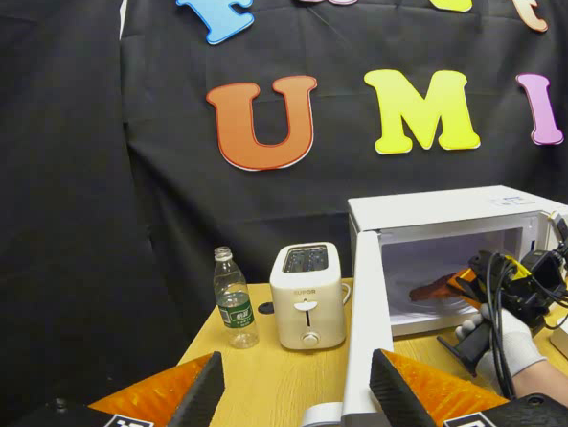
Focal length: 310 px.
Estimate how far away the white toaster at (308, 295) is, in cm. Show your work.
True span: about 11.2 cm
Edges: (272, 301), (341, 291)
Span in the image = sqrt((341 - 272)^2 + (301 - 291)^2) = 70 px
Distance = focal length * true span / span in the image = 310 * 11.2 / 70 = 49.6 cm
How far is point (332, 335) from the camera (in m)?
0.488
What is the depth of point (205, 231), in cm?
82.5
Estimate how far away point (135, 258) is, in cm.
72.6
